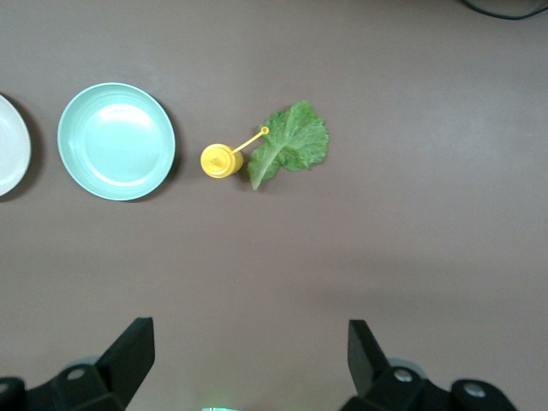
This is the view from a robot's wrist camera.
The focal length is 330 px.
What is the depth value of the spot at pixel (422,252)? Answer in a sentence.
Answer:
The distance between the lens and the spot at pixel (422,252) is 0.635 metres.
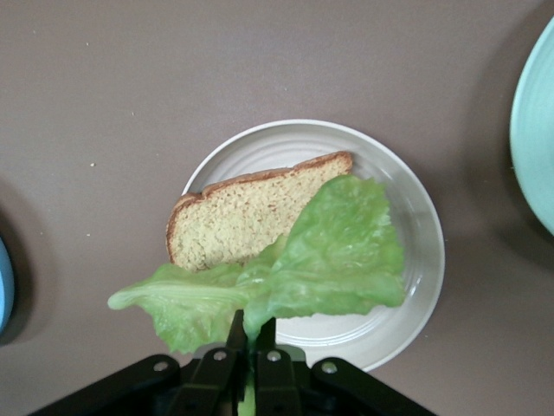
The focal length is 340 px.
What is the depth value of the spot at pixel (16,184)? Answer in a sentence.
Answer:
The distance between the lens and the spot at pixel (16,184) is 0.319 metres.
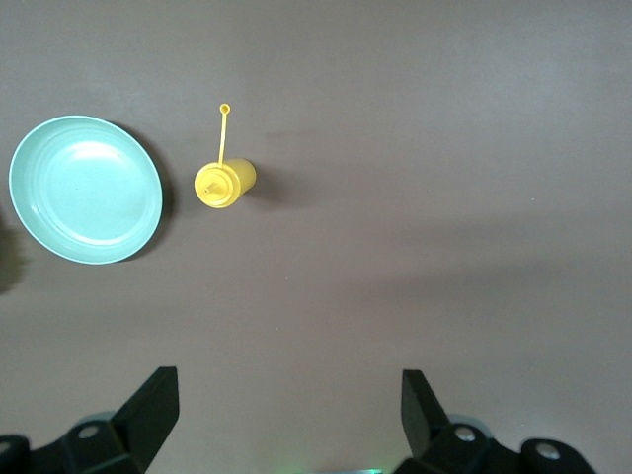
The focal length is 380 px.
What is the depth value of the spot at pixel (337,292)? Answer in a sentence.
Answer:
The distance between the lens and the spot at pixel (337,292) is 0.581 metres.
